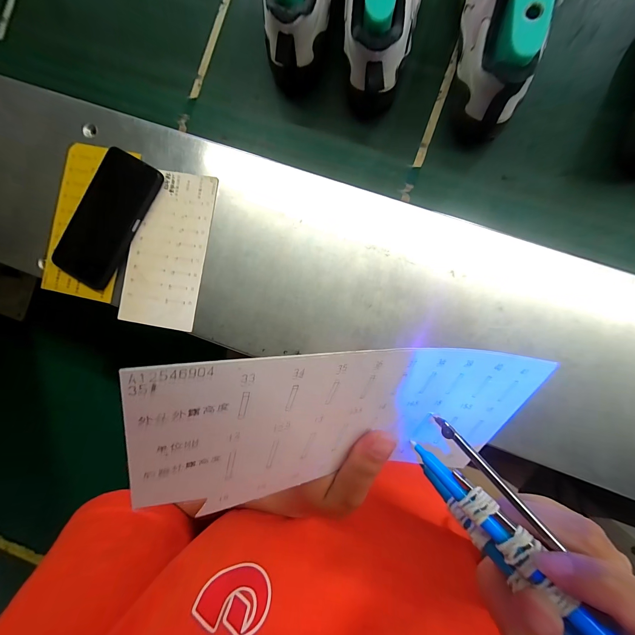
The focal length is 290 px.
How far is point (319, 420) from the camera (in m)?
0.133
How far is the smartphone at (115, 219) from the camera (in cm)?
36.3
